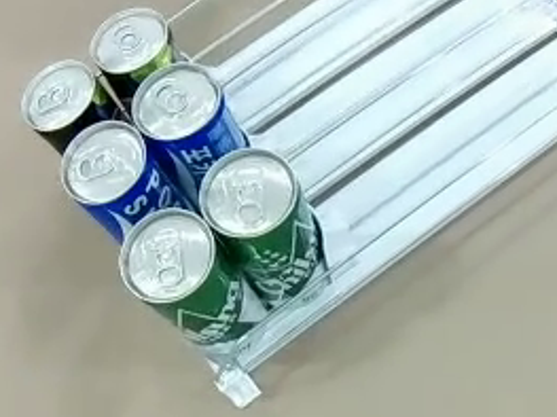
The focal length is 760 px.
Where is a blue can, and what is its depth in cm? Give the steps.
Pixel: (181, 113)
Opposite edges: (155, 148), (220, 91)
Size in the image = sqrt((220 - 155)^2 + (148 - 91)^2) = 86 px
Real size ≈ 4.8 cm
Depth = focal length * real size / size in the image = 760 * 4.8 / 86 = 42.4 cm
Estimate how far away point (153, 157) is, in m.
0.413
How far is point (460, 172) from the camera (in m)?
0.524
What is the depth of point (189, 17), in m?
0.596
